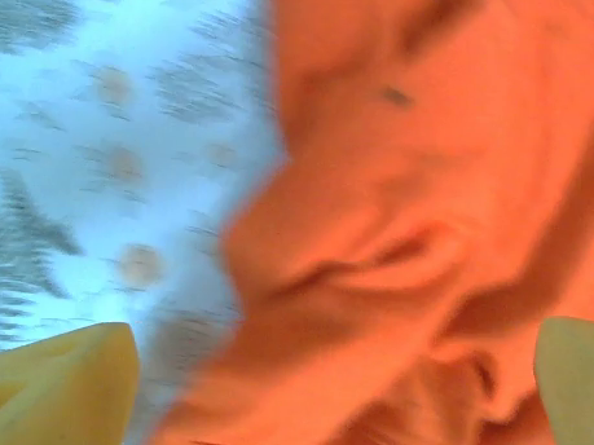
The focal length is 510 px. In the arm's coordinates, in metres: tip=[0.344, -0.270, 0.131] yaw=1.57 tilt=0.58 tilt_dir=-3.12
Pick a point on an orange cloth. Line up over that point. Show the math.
Orange cloth: pixel (506, 21)
Where the gripper would land: (338, 285)
Error right in the image ≈ 0.072 m
Error up in the image ≈ 0.105 m
Image right, in the arm's axes = (cos(yaw), sin(yaw)) = (cos(1.57), sin(1.57)) = (0.001, 1.000)
Image up, in the arm's axes = (-sin(yaw), cos(yaw)) = (-1.000, 0.001)
Move = error right * image right + error up * image up = 0.072 * (0.001, 1.000) + 0.105 * (-1.000, 0.001) = (-0.105, 0.072) m
Target = tip + move = (0.344, -0.270) + (-0.105, 0.072) = (0.239, -0.198) m
Distance to move = sqrt((-0.105)^2 + 0.072^2) = 0.127 m
Lined up to begin with (within 0.02 m)? 0.127 >= 0.02, so no
